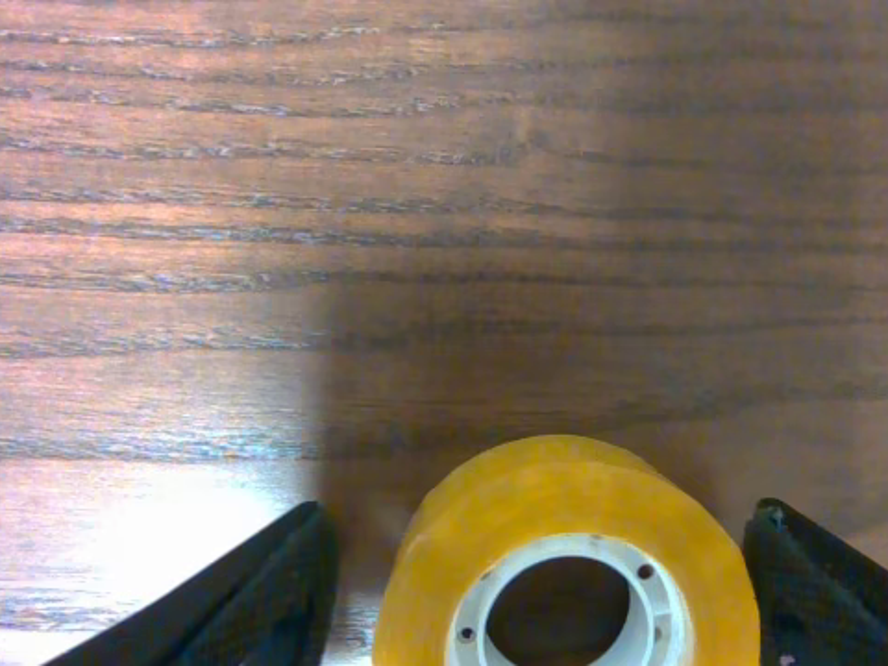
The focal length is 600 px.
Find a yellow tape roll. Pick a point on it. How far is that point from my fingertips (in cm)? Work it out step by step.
Where the fingertips would meet: at (531, 550), depth ≈ 9.5 cm
Yellow tape roll: at (557, 496), depth ≈ 8.0 cm
Ahead = object depth - fingertip depth = 8.0 - 9.5 = -1.5 cm
Right of the fingertips ≈ 0.4 cm
Down from the fingertips ≈ -1.3 cm
Total distance = √(ahead² + right² + down²) = √((-1.5)² + 0.4² + (-1.3)²) = 2.0 cm
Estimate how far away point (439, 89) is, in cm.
9.9
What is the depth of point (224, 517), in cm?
9.6
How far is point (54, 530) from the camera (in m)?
0.094
